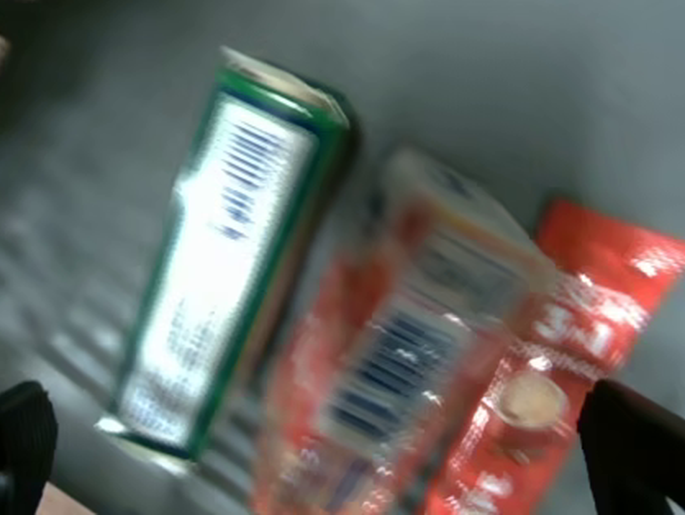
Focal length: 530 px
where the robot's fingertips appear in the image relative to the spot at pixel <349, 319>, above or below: below
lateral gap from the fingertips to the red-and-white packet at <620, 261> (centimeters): right 7.5
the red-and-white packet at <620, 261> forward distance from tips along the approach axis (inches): 1.7
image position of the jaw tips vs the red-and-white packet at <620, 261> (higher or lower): lower
